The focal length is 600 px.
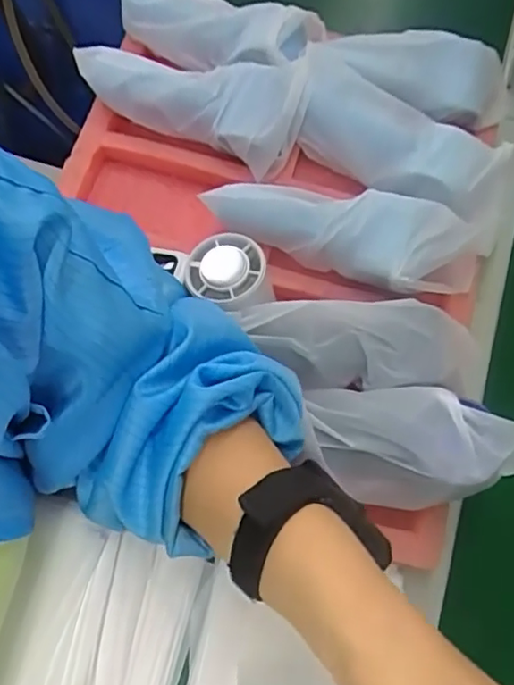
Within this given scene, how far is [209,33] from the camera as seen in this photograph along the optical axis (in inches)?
19.64

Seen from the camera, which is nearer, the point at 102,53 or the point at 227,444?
the point at 227,444

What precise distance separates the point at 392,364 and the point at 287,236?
0.406 ft

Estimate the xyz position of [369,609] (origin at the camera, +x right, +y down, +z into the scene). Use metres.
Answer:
(0.045, 0.108, 0.239)

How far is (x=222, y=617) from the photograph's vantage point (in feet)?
1.24

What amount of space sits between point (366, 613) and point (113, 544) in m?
0.19

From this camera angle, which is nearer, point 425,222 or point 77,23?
point 425,222

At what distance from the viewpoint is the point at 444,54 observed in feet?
1.62

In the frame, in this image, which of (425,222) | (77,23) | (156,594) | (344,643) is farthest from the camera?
(77,23)

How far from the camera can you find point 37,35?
75.9 cm

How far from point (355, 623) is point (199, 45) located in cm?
45.6

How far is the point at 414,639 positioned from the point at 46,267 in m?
0.20

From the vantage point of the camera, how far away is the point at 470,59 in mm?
508

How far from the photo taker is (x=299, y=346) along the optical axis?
14.90 inches

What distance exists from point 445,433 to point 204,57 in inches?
13.80

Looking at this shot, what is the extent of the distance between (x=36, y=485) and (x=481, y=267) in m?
0.36

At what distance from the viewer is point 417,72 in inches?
19.81

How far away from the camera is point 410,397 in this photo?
1.214 ft

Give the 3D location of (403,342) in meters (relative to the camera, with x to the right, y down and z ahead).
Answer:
(0.094, 0.000, 0.384)

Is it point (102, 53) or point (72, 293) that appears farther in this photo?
point (102, 53)

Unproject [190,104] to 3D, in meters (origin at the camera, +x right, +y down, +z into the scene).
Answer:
(-0.051, -0.182, 0.458)

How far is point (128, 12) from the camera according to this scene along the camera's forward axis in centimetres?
47.5

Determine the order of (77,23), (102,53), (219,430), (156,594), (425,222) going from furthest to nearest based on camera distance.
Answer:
(77,23)
(102,53)
(425,222)
(156,594)
(219,430)
